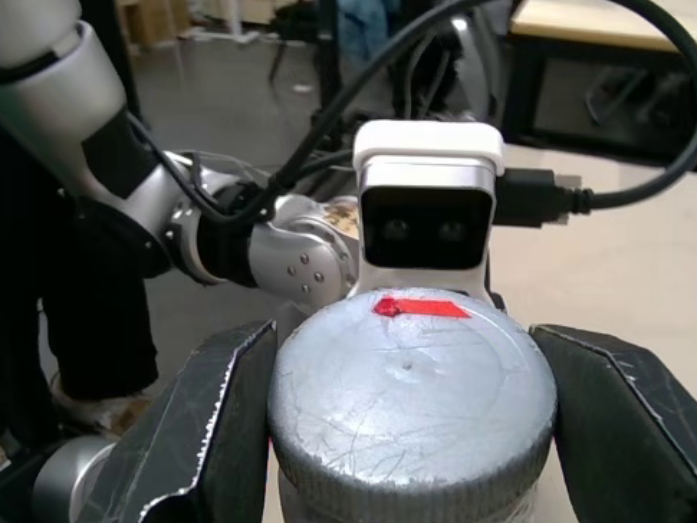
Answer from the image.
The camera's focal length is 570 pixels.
| closer: point (168, 421) or point (49, 459) | point (168, 421) |
| deeper of the flat grey lid at (410, 395) and point (382, 196) | point (382, 196) |
| closest between point (467, 128) and point (201, 167) | point (467, 128) |
| point (462, 209) camera distance | 17.8 cm |
| range to point (407, 226) | 18.5 cm |
